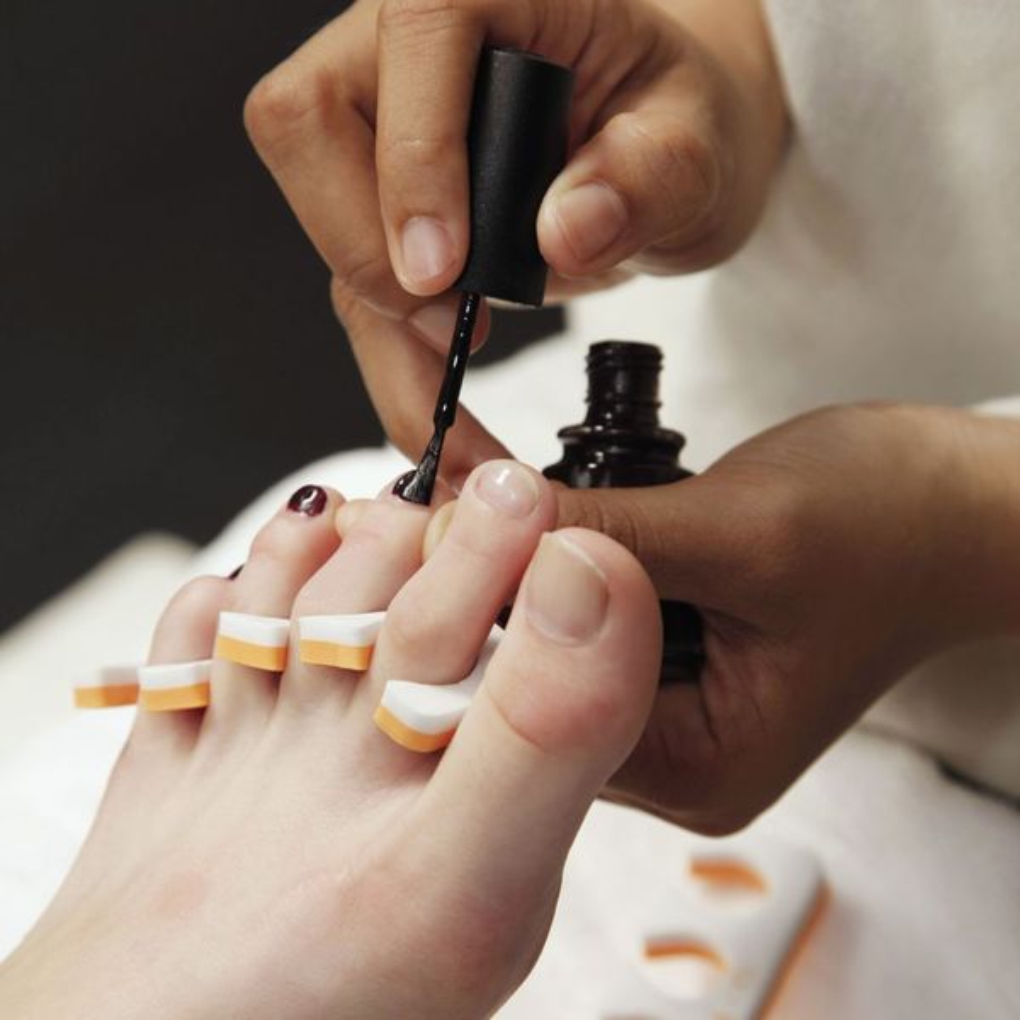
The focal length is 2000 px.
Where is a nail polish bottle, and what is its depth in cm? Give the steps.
Position in the image: (631, 463)
Endpoints: (604, 340), (682, 677)
Size in the image = sqrt((682 - 604)^2 + (677 - 340)^2) = 346 px
True size ≈ 5.5 cm
Depth = focal length * true size / size in the image = 2000 * 5.5 / 346 = 31.8 cm
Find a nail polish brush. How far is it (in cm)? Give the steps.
Position in the image: (498, 215)
Endpoints: (427, 504), (536, 55)
Size in the image = sqrt((536 - 427)^2 + (504 - 55)^2) = 462 px
True size ≈ 6.9 cm
Depth = focal length * true size / size in the image = 2000 * 6.9 / 462 = 29.9 cm
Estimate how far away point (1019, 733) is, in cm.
37.6
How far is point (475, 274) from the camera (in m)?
0.299
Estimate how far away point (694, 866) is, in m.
0.368
